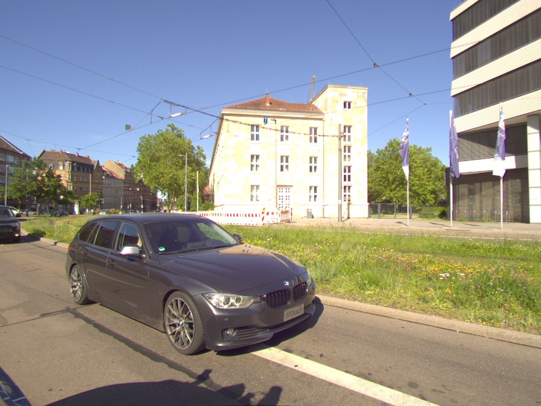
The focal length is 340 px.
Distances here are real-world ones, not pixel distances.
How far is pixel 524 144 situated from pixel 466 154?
4.44 m

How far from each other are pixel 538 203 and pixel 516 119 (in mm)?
6784

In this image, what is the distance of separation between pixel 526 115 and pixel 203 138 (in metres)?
24.9

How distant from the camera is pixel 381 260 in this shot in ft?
24.4

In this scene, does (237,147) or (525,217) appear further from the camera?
(237,147)

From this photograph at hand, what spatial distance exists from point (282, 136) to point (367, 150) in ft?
33.6

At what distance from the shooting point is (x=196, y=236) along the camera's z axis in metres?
5.48

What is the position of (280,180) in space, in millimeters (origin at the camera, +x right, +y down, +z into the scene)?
(1211, -2558, 40260)

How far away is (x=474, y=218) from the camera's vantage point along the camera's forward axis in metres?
29.9

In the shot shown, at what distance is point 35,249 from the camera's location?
40.9ft

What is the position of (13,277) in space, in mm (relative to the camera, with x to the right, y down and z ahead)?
(-5663, 1589, 7233)

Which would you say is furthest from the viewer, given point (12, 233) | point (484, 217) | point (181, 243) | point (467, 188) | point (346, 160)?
point (346, 160)

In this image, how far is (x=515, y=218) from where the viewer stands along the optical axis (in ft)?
99.2

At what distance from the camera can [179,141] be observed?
211ft

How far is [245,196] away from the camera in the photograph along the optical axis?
3934 cm

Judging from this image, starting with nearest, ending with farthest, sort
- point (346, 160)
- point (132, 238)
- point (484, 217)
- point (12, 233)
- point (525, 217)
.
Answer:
point (132, 238)
point (12, 233)
point (525, 217)
point (484, 217)
point (346, 160)

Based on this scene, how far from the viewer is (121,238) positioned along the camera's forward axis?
15.8ft

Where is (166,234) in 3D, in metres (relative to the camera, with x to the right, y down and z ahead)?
(-1.71, 0.50, 5.51)

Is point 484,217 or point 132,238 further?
point 484,217

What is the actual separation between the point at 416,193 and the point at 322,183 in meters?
36.2

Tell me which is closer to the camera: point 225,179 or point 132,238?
point 132,238

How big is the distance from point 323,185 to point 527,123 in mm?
19971

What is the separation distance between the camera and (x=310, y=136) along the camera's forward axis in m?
41.4
